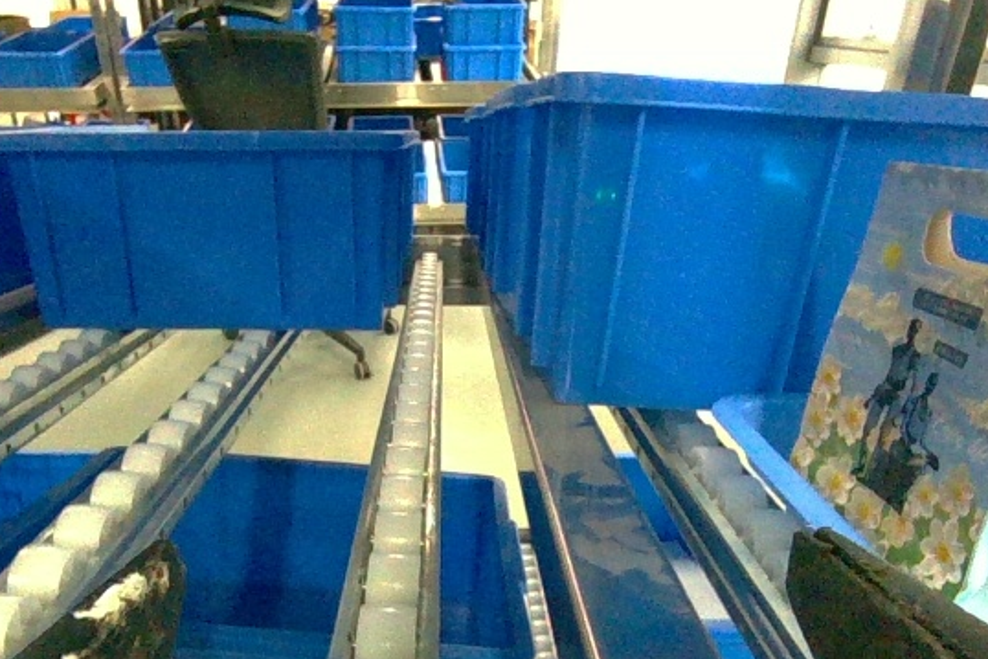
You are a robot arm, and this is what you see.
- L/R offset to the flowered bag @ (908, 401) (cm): right 17
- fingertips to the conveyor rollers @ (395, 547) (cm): 24
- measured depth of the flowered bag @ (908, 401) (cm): 28
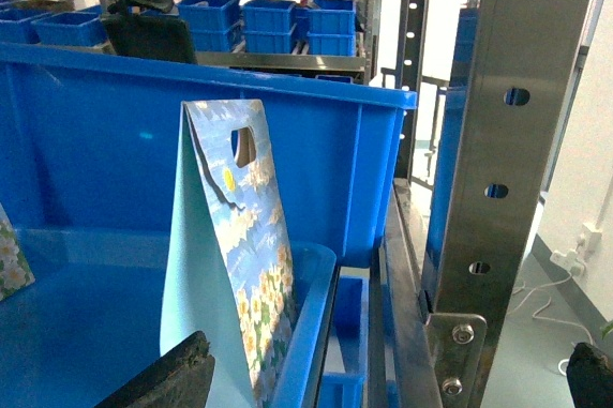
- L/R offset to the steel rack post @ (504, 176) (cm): right 7
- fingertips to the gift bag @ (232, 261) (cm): 12
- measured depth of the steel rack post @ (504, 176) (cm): 23
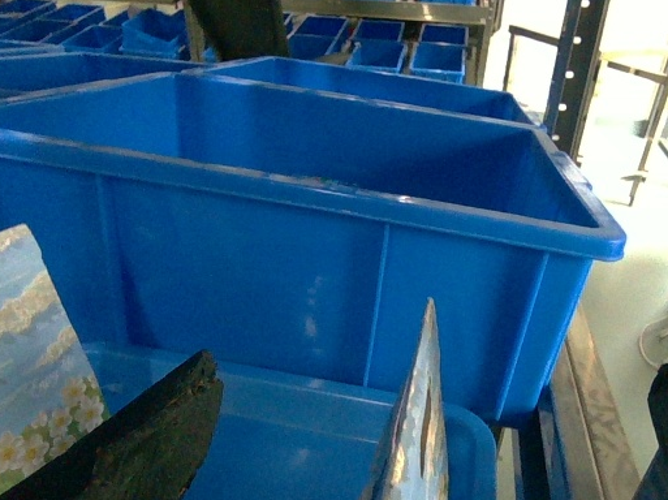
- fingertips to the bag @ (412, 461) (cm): 10
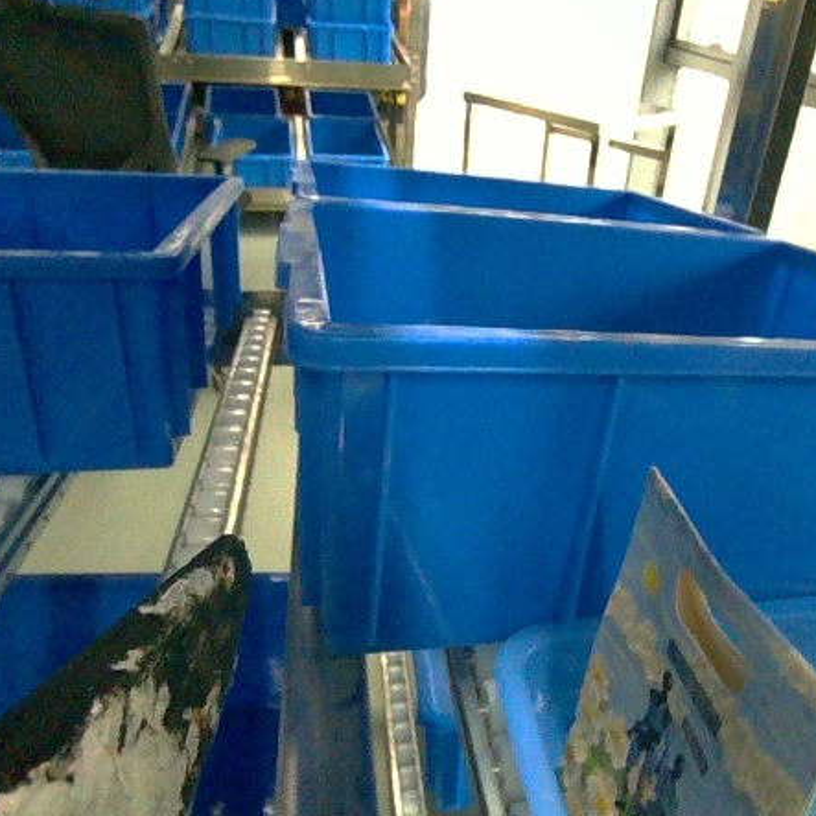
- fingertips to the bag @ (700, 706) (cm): 17
